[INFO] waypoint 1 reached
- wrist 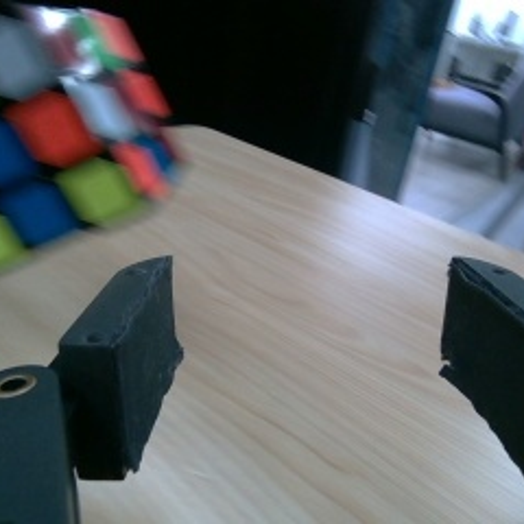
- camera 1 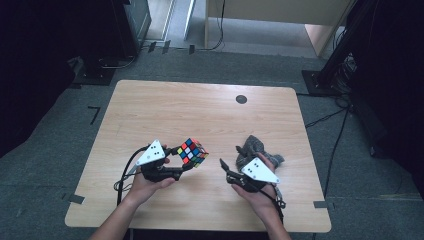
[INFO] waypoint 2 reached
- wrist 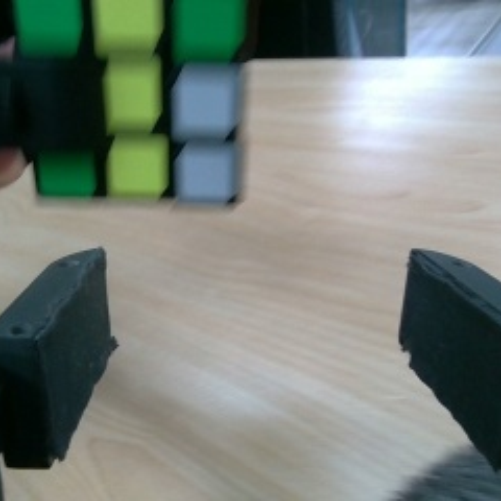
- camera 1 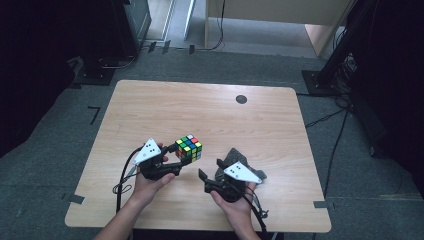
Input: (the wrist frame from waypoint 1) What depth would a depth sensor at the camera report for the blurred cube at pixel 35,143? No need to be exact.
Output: approx. 12 centimetres
